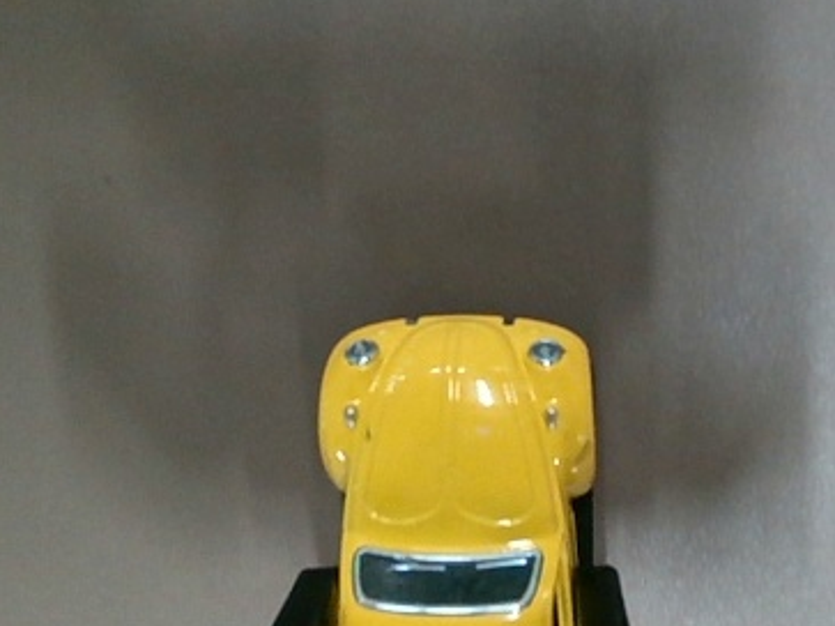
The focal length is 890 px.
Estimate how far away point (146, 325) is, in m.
0.164
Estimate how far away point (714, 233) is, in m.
0.150
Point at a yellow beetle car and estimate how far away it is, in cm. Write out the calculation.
Position in the image: (454, 417)
Opposite edges: (339, 574), (571, 574)
Size in the image = 571 - 339 = 232 px
Physical size ~ 3.5 cm
Distance = focal length * physical size / size in the image = 890 * 3.5 / 232 = 13.4 cm
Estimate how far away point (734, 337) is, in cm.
15.2
